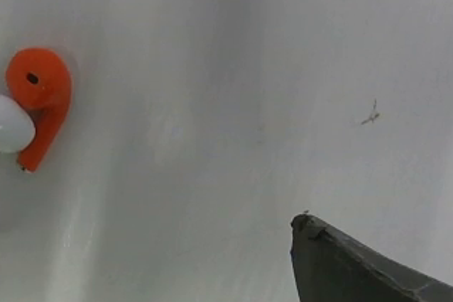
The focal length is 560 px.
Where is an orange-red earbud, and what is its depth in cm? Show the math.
Pixel: (37, 75)
Endpoints: (33, 47), (48, 147)
Apparent span = sqrt((48 - 33)^2 + (147 - 47)^2) = 101 px
Actual span: about 2.6 cm
Depth = focal length * actual span / apparent span = 560 * 2.6 / 101 = 14.4 cm
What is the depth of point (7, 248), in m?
0.16
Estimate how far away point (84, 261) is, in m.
0.16
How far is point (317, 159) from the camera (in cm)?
16.7
